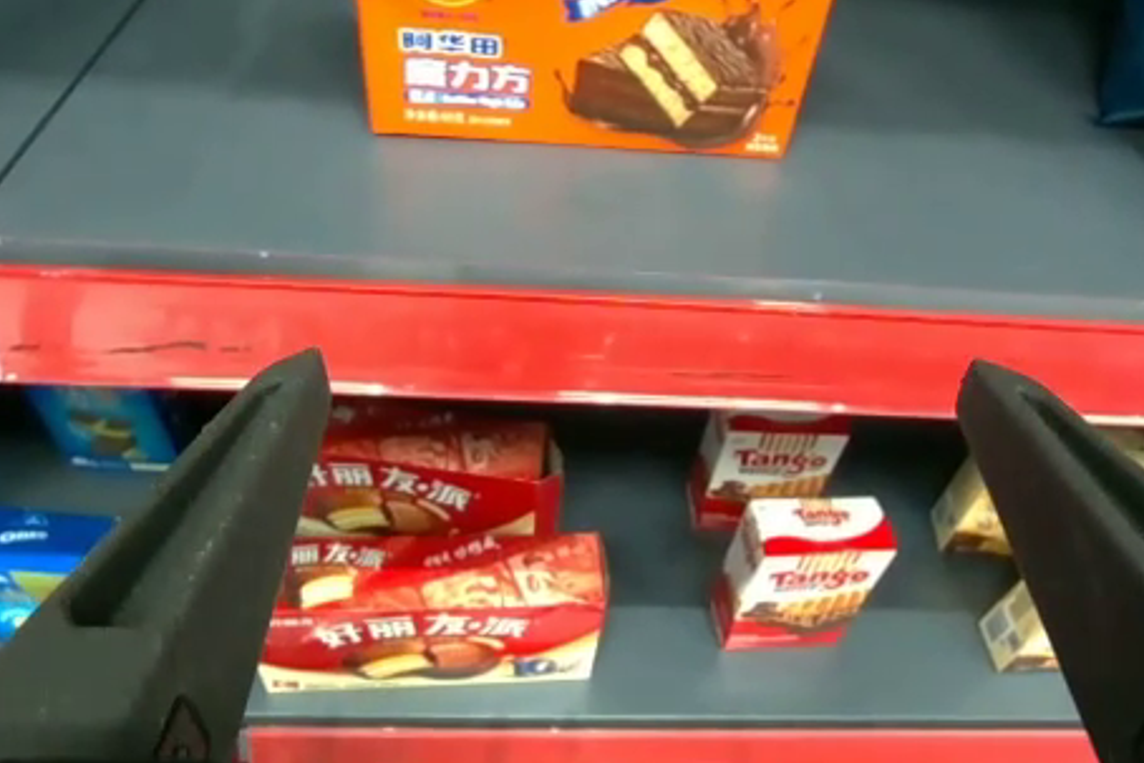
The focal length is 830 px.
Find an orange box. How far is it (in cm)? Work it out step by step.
Position in the image: (636, 51)
Edge pixels: (364, 55), (815, 55)
Span in the image = 815 - 364 = 451 px
Actual span: about 17.7 cm
Distance from the camera = focal length * actual span / span in the image = 830 * 17.7 / 451 = 32.6 cm
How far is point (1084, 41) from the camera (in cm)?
49.8
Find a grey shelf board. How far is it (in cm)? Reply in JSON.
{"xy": [951, 200], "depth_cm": 35.2}
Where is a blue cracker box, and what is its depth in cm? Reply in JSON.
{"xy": [8, 555], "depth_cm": 50.8}
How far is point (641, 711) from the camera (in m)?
0.614
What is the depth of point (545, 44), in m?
0.320
